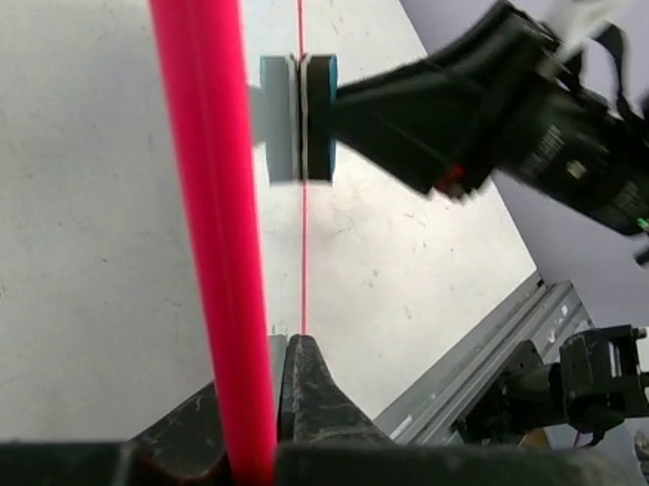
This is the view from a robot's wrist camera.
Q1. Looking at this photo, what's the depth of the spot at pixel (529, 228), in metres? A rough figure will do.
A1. It's 0.86 m away.

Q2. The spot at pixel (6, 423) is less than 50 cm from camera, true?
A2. yes

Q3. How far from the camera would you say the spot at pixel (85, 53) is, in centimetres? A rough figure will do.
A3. Maybe 42 cm.

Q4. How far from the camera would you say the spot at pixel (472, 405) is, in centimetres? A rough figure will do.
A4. Roughly 57 cm.

